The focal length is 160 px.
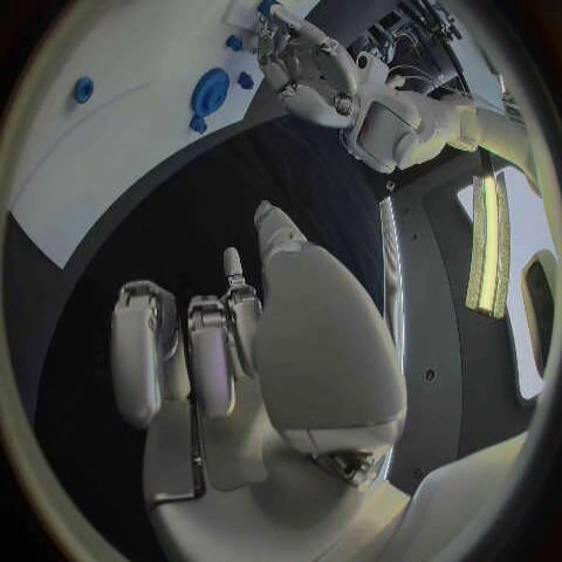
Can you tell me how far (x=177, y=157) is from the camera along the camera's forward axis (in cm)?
22.7

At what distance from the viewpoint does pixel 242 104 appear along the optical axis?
24.5 cm

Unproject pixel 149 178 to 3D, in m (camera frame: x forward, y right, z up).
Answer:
(0.188, -0.208, 0.134)

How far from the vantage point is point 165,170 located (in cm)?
21.6

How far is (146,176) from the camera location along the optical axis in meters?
0.180

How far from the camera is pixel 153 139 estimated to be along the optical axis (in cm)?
13.2

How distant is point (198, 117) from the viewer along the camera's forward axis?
16.6 cm

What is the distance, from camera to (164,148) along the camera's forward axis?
0.528ft

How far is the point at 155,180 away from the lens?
20.6 cm

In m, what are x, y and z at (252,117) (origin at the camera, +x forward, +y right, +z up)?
(0.347, -0.067, 0.363)

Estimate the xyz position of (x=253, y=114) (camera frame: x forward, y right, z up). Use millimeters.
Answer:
(334, -62, 361)

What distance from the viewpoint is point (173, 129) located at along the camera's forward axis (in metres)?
0.151
